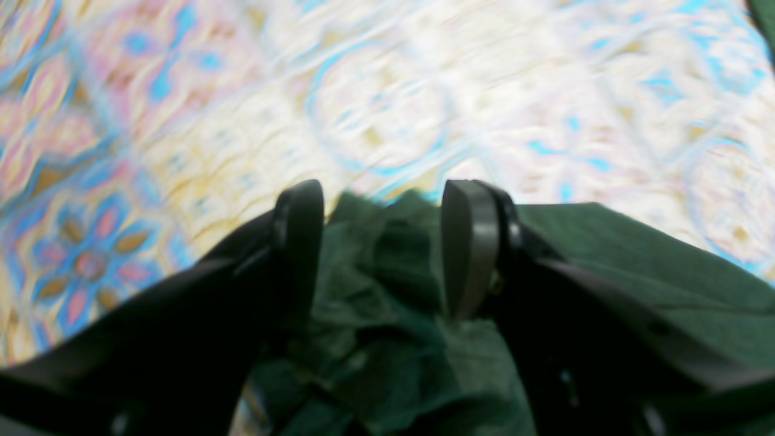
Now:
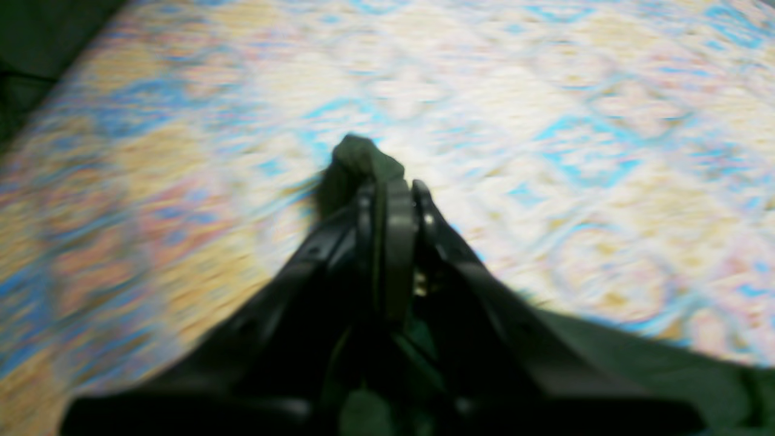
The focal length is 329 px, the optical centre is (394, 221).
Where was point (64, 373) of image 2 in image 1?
[30, 283]
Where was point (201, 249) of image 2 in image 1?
[214, 112]
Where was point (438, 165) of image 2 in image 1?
[556, 26]
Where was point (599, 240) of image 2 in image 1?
[736, 160]
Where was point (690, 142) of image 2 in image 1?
out of view
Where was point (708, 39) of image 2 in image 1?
out of view
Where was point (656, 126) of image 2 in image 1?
out of view
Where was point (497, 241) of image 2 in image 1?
[626, 147]
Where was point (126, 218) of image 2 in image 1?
[71, 47]
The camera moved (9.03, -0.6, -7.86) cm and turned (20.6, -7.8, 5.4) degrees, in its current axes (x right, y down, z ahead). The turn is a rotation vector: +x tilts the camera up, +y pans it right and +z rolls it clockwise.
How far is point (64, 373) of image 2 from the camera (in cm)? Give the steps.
In image 1: (30, 283)
Lens distortion: too large to triangulate
Depth ≈ 24.3 cm
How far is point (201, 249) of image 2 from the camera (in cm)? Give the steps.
In image 1: (214, 112)
Lens distortion: small
With the camera's turn undone = (214, 112) rotated by (-20.6, 7.8, -5.4) degrees = (271, 250)
Disparity in x = 271 - 201 = 70 px
Pixels from centre = 271 - 394 = -123 px
Depth = (focal length · move right - pixels from centre · move ahead) / disparity = (329 · 9.03 - (-123) · (-7.86)) / 70 = (2970.87 - 966.78) / 70 = 2004.09 / 70 = 28.6 cm
